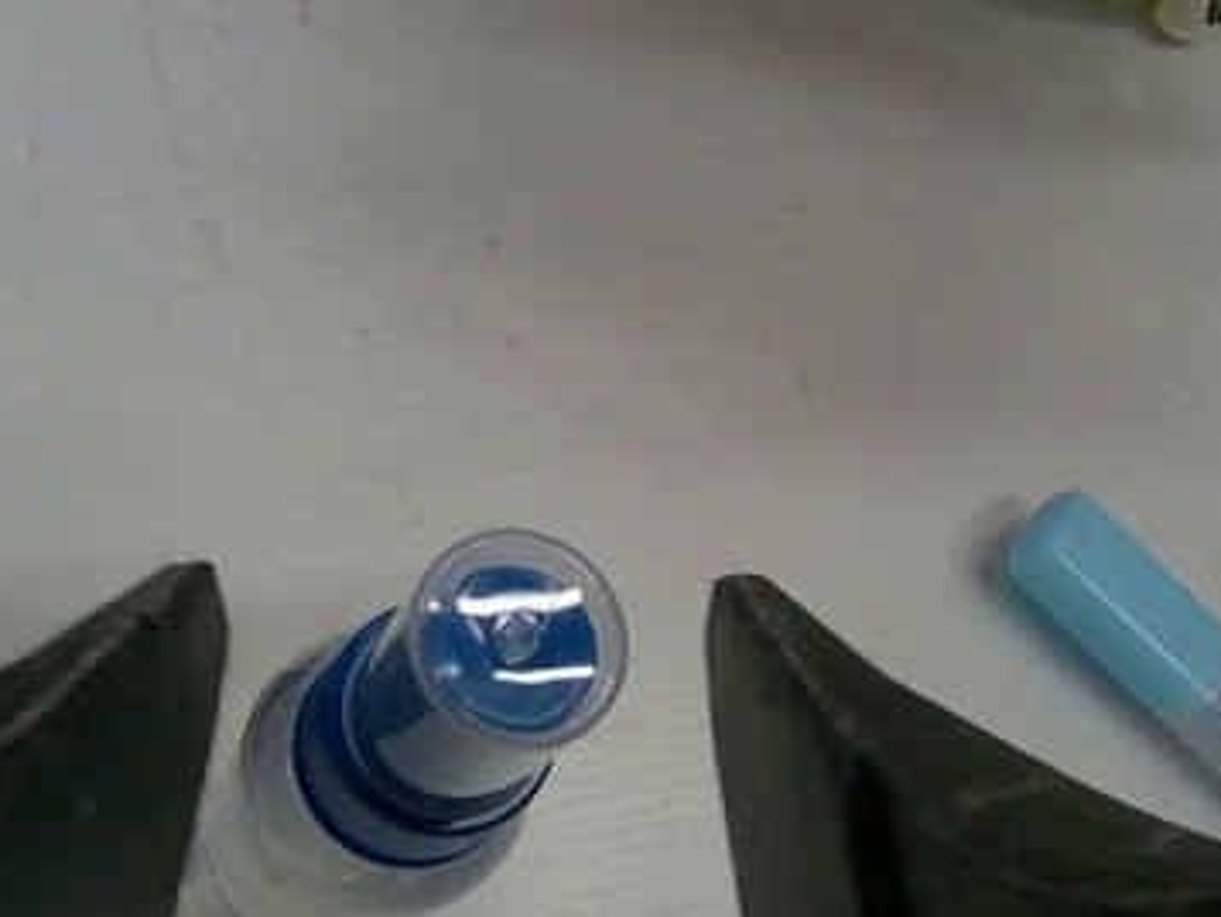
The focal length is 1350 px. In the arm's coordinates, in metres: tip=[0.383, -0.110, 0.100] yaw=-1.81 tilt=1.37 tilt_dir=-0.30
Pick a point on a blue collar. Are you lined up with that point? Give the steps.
Blue collar: at (353, 785)
Where the gripper would land if it went straight down: (336, 775)
Offset right in the image ≈ -0.013 m
Offset up in the image ≈ -0.024 m
Image right, in the arm's axes = (cos(yaw), sin(yaw)) = (cos(-1.81), sin(-1.81)) = (-0.237, -0.972)
Image up, in the arm's axes = (-sin(yaw), cos(yaw)) = (0.972, -0.237)
Move = offset right * image right + offset up * image up = -0.013 * (-0.237, -0.972) + (-0.024) * (0.972, -0.237) = (-0.020, 0.018) m
Goal = tip + move = (0.383, -0.110) + (-0.020, 0.018) = (0.363, -0.092) m
Distance to move = sqrt((-0.020)^2 + 0.018^2) = 0.027 m
Lined up (within 0.02 m)? 0.027 >= 0.02, so no
